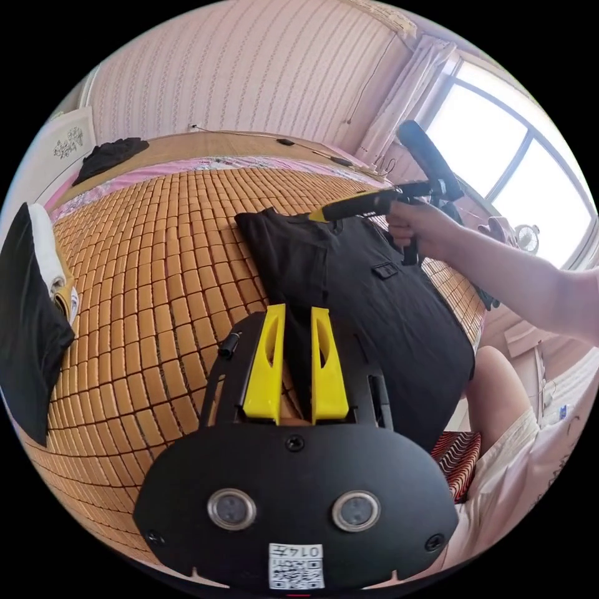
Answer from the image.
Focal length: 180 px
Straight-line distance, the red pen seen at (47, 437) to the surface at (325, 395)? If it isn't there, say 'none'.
none

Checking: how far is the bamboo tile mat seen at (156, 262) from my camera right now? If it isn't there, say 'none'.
22.5 cm

